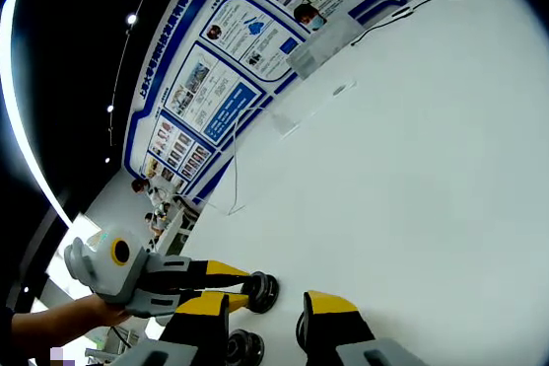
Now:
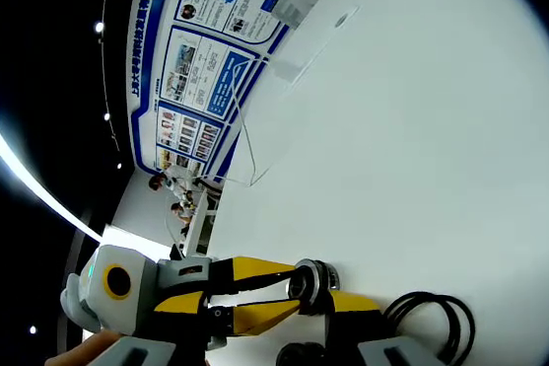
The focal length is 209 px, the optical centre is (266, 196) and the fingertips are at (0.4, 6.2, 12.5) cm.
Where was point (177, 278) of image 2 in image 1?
[162, 267]
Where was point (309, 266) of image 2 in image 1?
[260, 276]
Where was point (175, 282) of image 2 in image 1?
[160, 269]
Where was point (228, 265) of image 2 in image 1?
[203, 264]
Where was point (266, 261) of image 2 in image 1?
[231, 267]
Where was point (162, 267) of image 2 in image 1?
[151, 257]
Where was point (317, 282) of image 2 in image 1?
[262, 288]
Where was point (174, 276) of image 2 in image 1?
[160, 265]
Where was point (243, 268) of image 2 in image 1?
[214, 268]
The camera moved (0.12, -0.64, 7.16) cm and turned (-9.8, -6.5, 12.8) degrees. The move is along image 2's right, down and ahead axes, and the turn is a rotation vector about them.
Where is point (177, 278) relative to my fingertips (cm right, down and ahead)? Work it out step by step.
Match in image 1: (162, 267)
Lens distortion: too large to triangulate
Estimated depth ≈ 16.2 cm
Right of the camera ≈ -7.8 cm
Down from the camera ≈ 7.3 cm
From the fingertips = (right, down, depth) − fingertips = (-7.8, 7.3, 16.2) − (0.4, 6.2, 12.5) = (-8.2, 1.1, 3.7) cm
Between the fingers? no
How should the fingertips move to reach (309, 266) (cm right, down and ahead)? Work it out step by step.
Match in image 1: (260, 276)
Lens distortion: small
Corrected for the turn = (260, 276) rotated by (9.8, 6.5, -12.8) degrees = (297, 235)
Disparity in y = 235 − 266 = -31 px
Pixels from centre = 235 − 196 = 39 px
Depth = (focal length × move down − pixels from centre × move ahead) ÷ disparity = (209 × (-0.64) − 39 × 7.16) ÷ (-31) = (-133.76 − 279.24) ÷ (-31) = -413 ÷ (-31) = 13.3 cm
Right of the camera ≈ 2.9 cm
Down from the camera ≈ 4.8 cm
From the fingertips = (right, down, depth) − fingertips = (2.9, 4.8, 13.3) − (0.4, 6.2, 12.5) = (2.5, -1.4, 0.8) cm
Between the fingers? maybe
